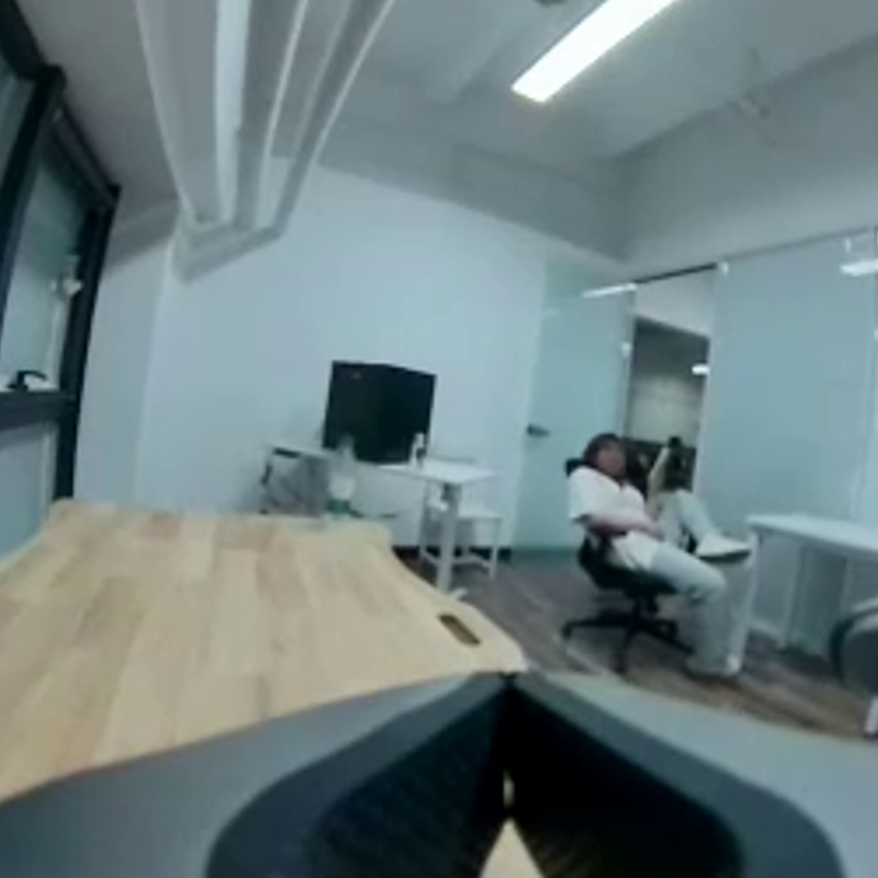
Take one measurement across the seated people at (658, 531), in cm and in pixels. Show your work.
True size ≈ 124.7 cm
Edge pixels: (590, 445), (744, 640)
Size in pixels = sqrt((744 - 590)^2 + (640 - 445)^2) = 248 px
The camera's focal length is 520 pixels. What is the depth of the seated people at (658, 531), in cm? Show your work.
Depth = focal length * true size / size in pixels = 520 * 124.7 / 248 = 261.5 cm
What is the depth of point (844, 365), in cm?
262.2
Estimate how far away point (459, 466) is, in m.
3.02
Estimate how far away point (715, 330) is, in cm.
351.1
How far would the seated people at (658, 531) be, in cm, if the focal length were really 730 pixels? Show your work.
Depth = focal length * true size / size in pixels = 730 * 124.7 / 248 = 367.1 cm
